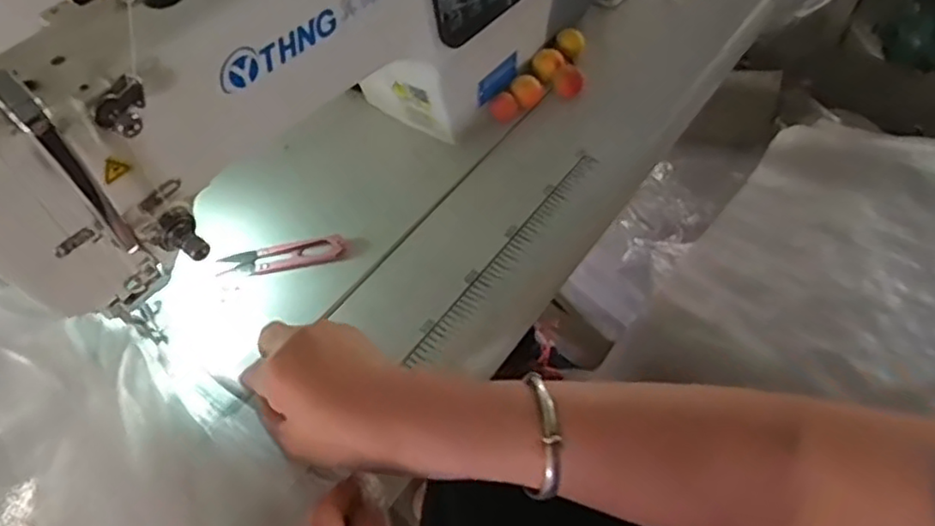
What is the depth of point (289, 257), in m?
0.508
